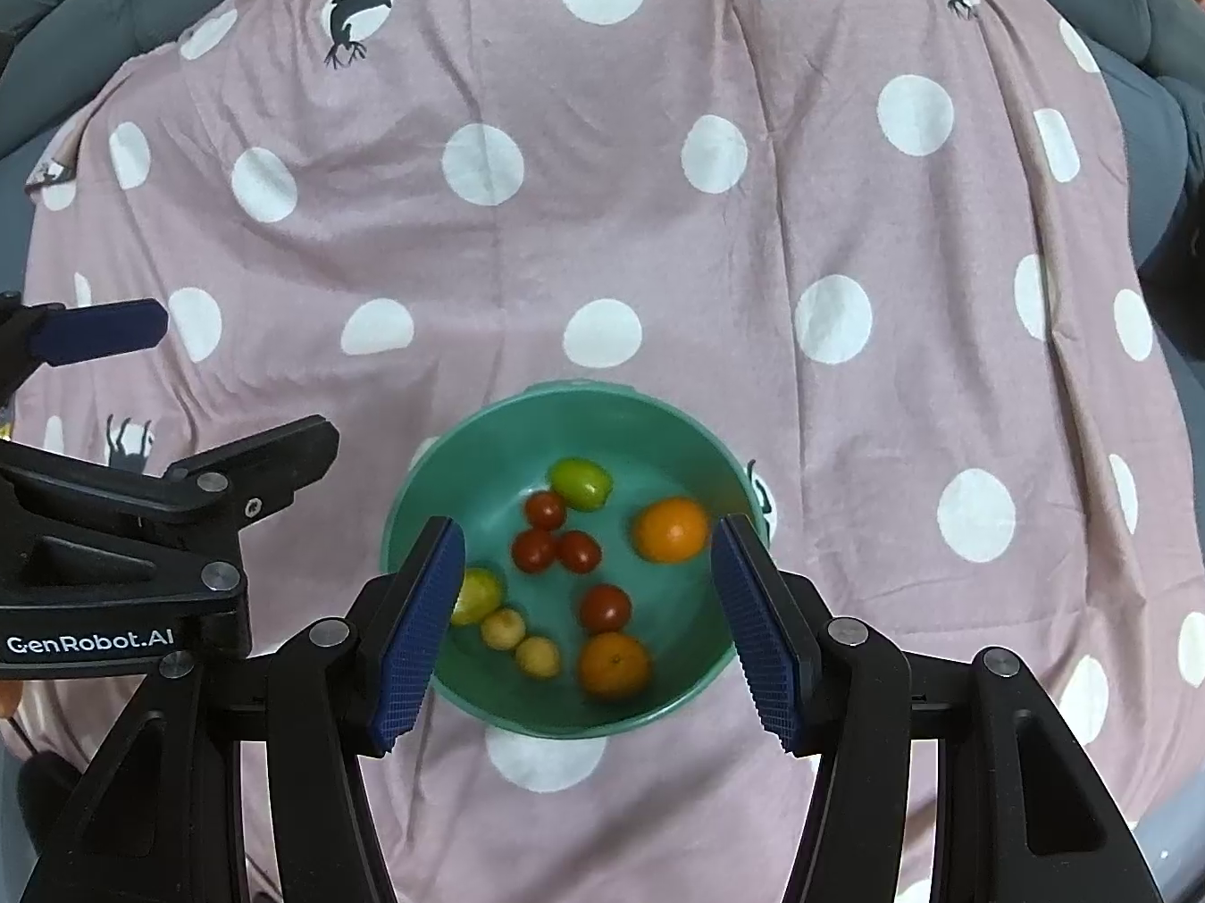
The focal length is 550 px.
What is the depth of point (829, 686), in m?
0.067
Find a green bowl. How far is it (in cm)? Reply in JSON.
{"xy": [478, 474], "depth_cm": 34.4}
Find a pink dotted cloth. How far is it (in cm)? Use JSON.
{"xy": [790, 168], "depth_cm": 40.6}
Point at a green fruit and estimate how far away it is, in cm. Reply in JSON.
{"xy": [577, 479], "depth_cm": 35.0}
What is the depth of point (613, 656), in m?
0.266
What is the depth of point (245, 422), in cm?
44.0
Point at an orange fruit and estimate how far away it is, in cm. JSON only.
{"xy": [672, 530], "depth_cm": 31.0}
